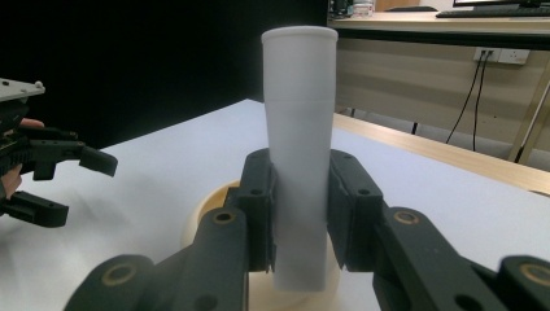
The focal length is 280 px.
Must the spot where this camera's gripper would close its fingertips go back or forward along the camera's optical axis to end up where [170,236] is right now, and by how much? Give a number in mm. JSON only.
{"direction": "forward", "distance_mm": 188}

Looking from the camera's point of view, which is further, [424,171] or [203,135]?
[203,135]

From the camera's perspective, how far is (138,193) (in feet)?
1.225

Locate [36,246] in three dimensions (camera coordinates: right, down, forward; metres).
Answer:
(-0.255, 0.099, 0.301)

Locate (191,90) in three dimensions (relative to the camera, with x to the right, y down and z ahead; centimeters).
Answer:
(-26.2, -20.5, 88.7)

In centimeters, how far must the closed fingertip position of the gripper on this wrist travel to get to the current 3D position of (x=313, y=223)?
2.5

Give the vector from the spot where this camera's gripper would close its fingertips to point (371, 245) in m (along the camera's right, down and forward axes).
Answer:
(0.017, 0.018, -0.036)

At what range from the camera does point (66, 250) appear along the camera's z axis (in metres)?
0.293

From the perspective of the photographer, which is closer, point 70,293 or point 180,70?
point 70,293

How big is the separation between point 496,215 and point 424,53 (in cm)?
122.9

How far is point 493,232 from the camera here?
273 mm

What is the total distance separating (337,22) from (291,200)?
1.594 m

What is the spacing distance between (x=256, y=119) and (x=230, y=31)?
0.519 metres

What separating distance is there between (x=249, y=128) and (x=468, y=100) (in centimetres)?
117.7

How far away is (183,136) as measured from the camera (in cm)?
52.0

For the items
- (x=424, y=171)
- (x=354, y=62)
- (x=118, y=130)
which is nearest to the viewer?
(x=424, y=171)

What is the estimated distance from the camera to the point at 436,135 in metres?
1.792

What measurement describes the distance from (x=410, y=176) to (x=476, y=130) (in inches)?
46.98

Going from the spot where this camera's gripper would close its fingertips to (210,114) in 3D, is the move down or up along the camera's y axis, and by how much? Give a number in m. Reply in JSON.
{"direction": "up", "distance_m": 0.094}

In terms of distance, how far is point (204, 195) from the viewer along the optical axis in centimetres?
36.0

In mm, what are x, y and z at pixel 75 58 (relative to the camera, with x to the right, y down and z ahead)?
(-471, -228, 663)

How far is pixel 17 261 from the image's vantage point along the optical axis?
285 millimetres

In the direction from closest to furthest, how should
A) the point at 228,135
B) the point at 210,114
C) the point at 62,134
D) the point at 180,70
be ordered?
1. the point at 62,134
2. the point at 228,135
3. the point at 210,114
4. the point at 180,70

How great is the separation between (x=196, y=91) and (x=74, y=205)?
60.4cm

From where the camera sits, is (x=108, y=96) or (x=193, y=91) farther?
(x=193, y=91)

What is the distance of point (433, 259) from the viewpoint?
5.4 centimetres

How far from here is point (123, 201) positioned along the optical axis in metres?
0.361
